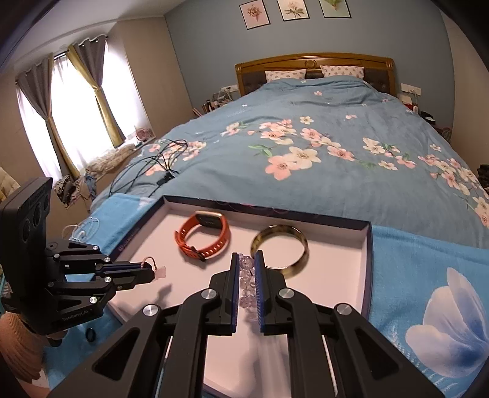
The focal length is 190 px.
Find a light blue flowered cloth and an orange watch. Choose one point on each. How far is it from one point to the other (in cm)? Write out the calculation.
Light blue flowered cloth: pixel (335, 145), depth ≈ 52.5 cm
Orange watch: pixel (206, 219), depth ≈ 23.7 cm
Difference across the image ≈ 40.2 cm
Depth difference = 52.5 − 23.7 = 28.8 cm
Straight-line distance = √(difference across the image² + depth difference²) = √(40.2² + 28.8²) = 49.5 cm
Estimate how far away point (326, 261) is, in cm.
17.5
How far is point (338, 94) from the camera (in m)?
1.118
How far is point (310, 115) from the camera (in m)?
0.732
